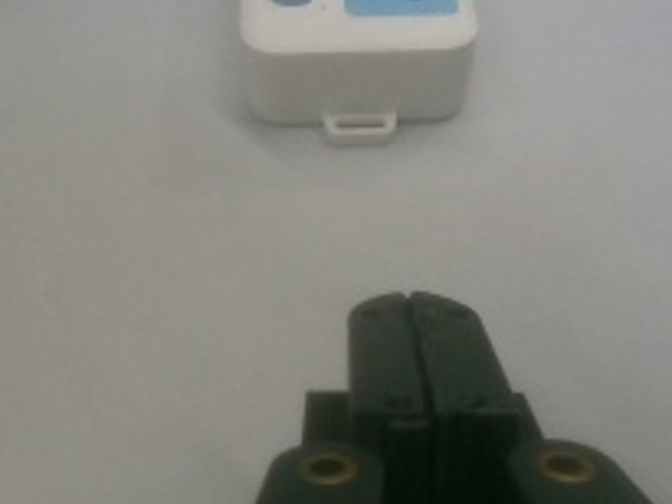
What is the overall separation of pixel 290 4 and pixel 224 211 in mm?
67

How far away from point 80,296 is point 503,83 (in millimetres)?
154

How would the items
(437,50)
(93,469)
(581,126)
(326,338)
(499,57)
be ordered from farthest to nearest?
(499,57)
(581,126)
(437,50)
(326,338)
(93,469)

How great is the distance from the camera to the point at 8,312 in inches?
7.39

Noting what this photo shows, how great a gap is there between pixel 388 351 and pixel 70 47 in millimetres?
208

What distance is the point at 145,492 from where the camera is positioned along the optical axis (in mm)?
159

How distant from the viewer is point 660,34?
0.868ft

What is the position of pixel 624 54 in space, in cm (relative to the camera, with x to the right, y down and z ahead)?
(10.3, -7.0, 25.7)

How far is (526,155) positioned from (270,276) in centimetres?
9.1

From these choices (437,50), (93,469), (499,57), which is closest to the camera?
(93,469)

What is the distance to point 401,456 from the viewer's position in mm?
78

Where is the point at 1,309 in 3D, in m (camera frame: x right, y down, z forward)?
(-0.088, 0.015, 0.188)

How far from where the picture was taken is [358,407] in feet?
0.264

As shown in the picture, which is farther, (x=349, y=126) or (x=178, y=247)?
(x=349, y=126)

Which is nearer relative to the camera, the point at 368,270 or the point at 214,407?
the point at 214,407

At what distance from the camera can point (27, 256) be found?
199 millimetres

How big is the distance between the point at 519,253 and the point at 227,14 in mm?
142

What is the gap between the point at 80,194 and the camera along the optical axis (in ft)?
0.699

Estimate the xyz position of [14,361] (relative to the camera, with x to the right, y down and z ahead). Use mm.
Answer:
(-81, 28, 179)

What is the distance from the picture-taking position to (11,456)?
16.4cm

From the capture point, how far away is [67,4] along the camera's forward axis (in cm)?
27.0

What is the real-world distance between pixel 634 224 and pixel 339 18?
107 mm
